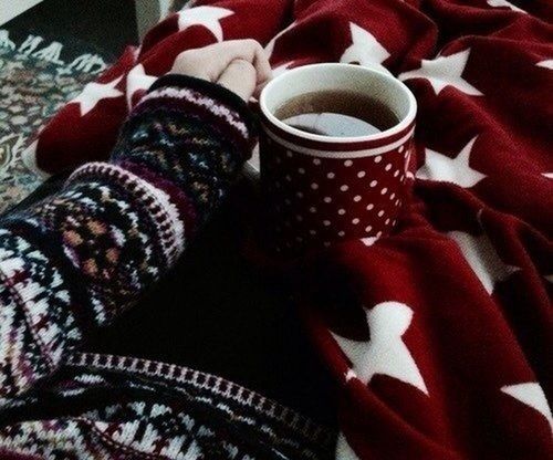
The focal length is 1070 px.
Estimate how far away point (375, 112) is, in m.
0.61
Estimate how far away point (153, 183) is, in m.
0.60
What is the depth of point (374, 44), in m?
0.78
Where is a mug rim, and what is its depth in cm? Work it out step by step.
Pixel: (331, 138)
Edge pixels: (259, 102), (416, 111)
Size in pixels = √((416 − 259)² + (111 − 102)²) = 157 px
True size ≈ 8.3 cm
Depth = focal length × true size / size in pixels = 1070 × 8.3 / 157 = 56.6 cm
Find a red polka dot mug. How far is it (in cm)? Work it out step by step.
Pixel: (334, 165)
Edge pixels: (308, 249), (358, 65)
Size in pixels = √((358 − 308)² + (249 − 65)²) = 191 px
True size ≈ 10.4 cm
Depth = focal length × true size / size in pixels = 1070 × 10.4 / 191 = 58.3 cm
